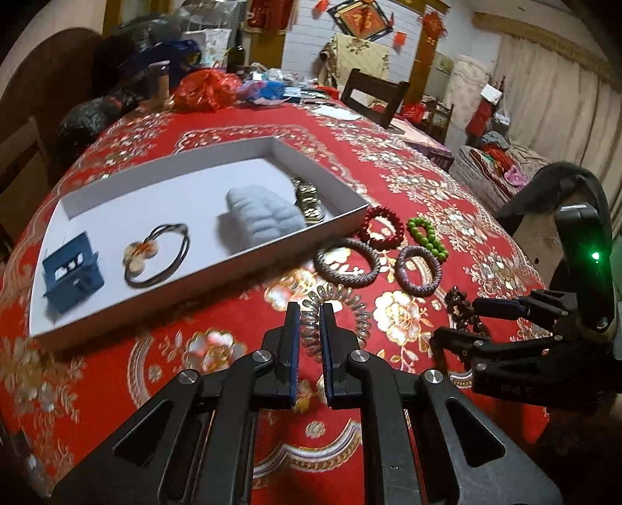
pale blue scrunchie pixel	(264,216)
lens-to-point (149,190) distance (cm)	25.8
bottle (x, y)	(235,54)
